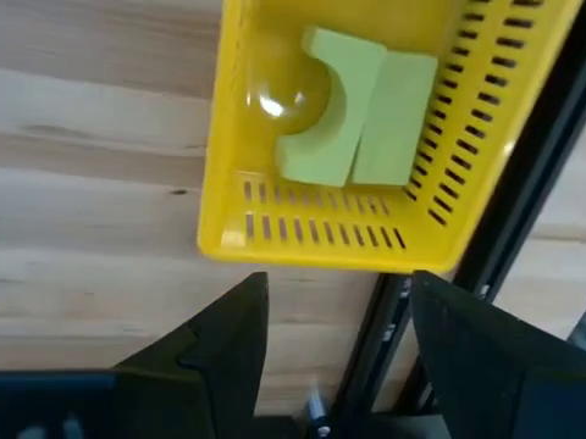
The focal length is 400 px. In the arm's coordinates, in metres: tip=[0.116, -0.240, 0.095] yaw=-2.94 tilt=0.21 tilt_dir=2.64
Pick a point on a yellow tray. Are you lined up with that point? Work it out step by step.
Yellow tray: at (311, 226)
Where the gripper would land: (304, 184)
Offset right in the image ≈ 0.003 m
Offset up in the image ≈ -0.017 m
Image right, in the arm's axes = (cos(yaw), sin(yaw)) = (cos(-2.94), sin(-2.94)) = (-0.980, -0.200)
Image up, in the arm's axes = (-sin(yaw), cos(yaw)) = (0.200, -0.980)
Move = offset right × image right + offset up × image up = 0.003 × (-0.980, -0.200) + (-0.017) × (0.200, -0.980) = (-0.006, 0.016) m
Goal = tip + move = (0.116, -0.240) + (-0.006, 0.016) = (0.110, -0.224) m
Distance to move = √((-0.006)² + 0.016²) = 0.017 m
Lined up (within 0.02 m)? 0.017 < 0.02, so yes
